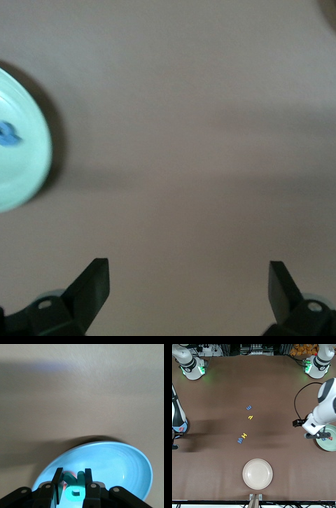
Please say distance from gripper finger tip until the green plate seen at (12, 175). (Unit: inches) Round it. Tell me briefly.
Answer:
Something like 13 inches.
